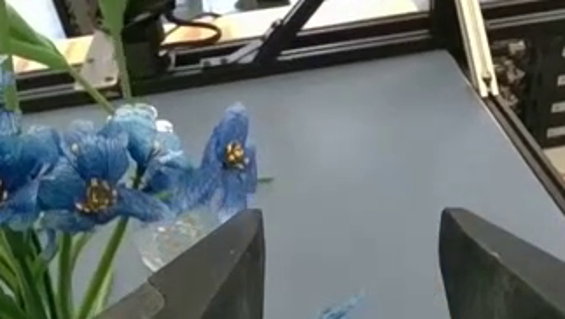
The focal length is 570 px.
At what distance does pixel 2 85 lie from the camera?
13.3cm

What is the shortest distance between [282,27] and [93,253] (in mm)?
320

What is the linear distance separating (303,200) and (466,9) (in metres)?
0.287

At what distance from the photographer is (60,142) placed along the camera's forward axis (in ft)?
0.518

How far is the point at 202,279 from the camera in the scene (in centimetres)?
7.6

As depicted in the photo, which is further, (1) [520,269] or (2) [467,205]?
(2) [467,205]

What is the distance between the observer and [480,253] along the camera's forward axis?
3.36 inches

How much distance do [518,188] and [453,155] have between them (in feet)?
0.218

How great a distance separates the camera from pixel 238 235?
0.305ft

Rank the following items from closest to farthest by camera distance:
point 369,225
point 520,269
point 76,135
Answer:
1. point 520,269
2. point 76,135
3. point 369,225

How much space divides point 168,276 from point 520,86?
71.4 cm

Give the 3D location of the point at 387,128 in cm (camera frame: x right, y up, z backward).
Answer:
(10.5, 3.1, -56.2)

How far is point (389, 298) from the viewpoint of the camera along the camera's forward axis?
16.21 inches

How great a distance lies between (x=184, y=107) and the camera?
63.5cm

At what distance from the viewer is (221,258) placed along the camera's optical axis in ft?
0.275

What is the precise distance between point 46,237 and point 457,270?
5.44 inches

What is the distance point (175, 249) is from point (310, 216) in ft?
0.376

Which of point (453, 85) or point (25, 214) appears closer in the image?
point (25, 214)

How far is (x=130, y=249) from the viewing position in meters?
0.477

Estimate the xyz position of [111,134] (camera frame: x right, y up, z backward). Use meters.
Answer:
(-0.051, 0.008, -0.170)

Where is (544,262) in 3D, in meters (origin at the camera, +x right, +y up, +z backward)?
(0.038, -0.015, -0.080)

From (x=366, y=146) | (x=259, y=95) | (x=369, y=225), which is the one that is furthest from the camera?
(x=259, y=95)

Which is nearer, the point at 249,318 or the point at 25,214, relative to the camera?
the point at 249,318
